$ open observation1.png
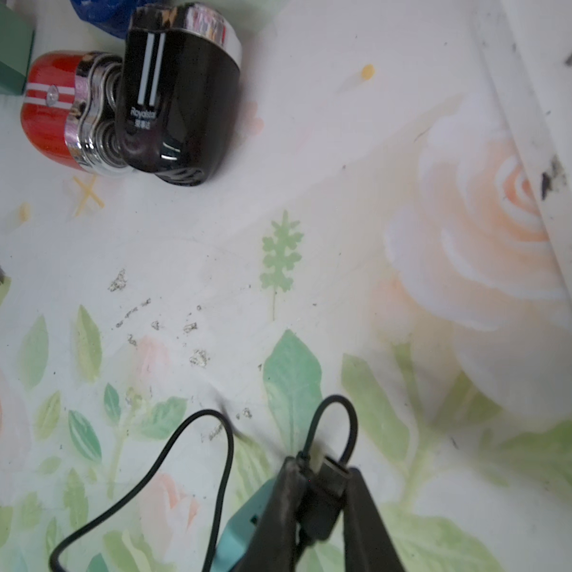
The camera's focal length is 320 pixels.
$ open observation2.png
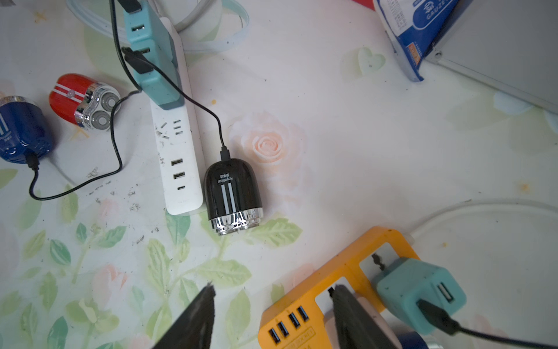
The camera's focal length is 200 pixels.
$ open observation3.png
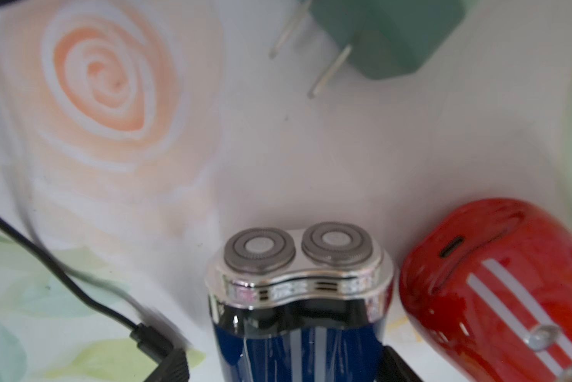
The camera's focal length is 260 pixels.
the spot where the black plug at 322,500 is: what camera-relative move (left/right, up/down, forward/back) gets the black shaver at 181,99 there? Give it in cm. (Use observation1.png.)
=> Right by 6.2 cm, then down by 13.5 cm, then back by 5.2 cm.
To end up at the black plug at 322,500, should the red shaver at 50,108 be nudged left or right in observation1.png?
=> Right.
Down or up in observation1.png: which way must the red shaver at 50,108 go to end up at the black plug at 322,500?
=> Down.
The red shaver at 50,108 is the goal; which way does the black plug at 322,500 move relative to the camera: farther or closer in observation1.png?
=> Farther.
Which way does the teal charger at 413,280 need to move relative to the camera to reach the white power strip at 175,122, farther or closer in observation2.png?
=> Farther.
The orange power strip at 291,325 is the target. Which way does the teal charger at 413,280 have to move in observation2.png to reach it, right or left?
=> Left.
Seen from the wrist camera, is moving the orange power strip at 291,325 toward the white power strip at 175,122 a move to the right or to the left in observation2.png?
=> Left.
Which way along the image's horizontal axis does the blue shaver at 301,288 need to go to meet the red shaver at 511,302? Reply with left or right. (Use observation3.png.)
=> Right.
